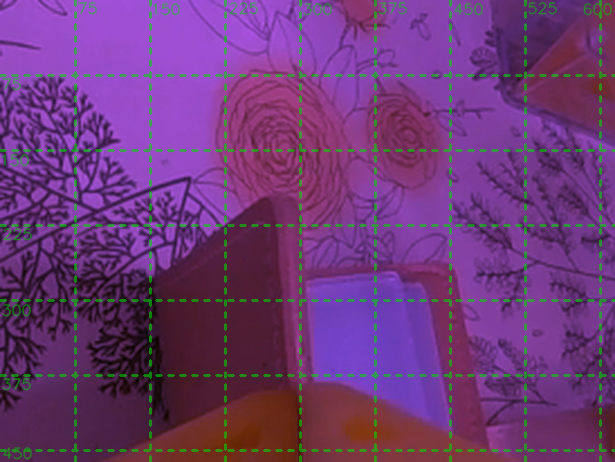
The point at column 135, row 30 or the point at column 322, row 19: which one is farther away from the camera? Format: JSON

{"answer": "point at column 322, row 19"}

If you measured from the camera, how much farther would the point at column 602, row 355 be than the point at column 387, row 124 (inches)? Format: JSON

{"answer_in": 1.7}

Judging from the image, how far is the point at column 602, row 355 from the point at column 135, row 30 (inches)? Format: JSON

{"answer_in": 6.8}

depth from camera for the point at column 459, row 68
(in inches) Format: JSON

{"answer_in": 10.0}

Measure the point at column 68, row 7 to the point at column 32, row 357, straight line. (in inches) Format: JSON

{"answer_in": 2.7}

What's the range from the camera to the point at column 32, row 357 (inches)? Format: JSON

{"answer_in": 6.1}

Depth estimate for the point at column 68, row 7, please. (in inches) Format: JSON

{"answer_in": 6.8}

